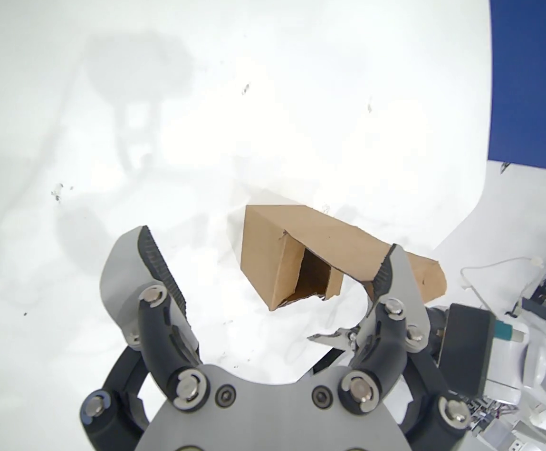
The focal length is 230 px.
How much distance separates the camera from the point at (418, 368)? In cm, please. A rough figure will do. Approximately 7cm.
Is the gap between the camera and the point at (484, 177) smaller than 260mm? No.
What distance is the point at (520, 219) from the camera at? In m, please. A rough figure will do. Approximately 3.09m.
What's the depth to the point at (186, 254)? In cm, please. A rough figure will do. Approximately 23cm.
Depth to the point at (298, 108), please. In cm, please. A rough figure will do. Approximately 24cm.
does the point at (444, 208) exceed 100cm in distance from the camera No.
